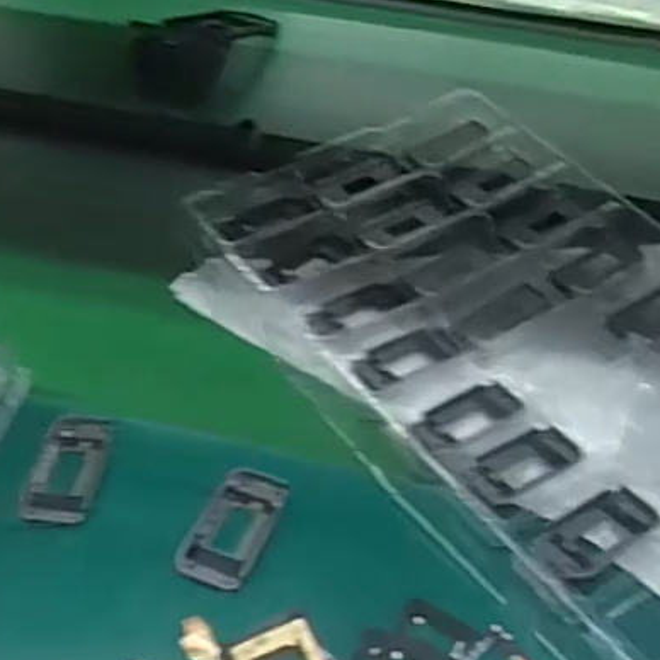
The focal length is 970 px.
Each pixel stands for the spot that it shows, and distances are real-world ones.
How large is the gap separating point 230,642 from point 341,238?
33.2 centimetres

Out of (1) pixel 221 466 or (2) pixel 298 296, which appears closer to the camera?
(1) pixel 221 466

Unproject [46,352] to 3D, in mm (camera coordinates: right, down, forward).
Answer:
(-195, 16, 678)

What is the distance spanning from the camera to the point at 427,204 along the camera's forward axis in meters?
0.800

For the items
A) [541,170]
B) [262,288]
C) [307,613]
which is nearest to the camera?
[307,613]

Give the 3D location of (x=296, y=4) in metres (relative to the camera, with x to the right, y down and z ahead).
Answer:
(-0.043, -0.431, 1.287)

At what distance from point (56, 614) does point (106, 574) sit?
32mm

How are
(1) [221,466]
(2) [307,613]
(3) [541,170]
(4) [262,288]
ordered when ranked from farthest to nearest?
(3) [541,170] > (4) [262,288] > (1) [221,466] > (2) [307,613]

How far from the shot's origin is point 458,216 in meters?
0.740

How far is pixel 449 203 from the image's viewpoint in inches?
30.90

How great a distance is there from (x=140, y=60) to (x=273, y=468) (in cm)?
54.7

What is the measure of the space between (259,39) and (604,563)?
650mm

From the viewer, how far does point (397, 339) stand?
26.04 inches

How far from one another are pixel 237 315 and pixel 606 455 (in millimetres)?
268

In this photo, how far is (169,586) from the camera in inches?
20.61

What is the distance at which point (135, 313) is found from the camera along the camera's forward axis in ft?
2.279

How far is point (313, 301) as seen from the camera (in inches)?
26.77

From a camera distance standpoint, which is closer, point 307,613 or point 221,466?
point 307,613

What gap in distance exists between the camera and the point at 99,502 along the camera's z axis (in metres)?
0.557

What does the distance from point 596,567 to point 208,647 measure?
21.1 cm

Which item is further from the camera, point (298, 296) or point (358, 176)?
point (358, 176)

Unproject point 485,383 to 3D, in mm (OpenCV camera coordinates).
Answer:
(101, 35, 625)

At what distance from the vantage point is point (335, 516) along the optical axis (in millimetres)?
558
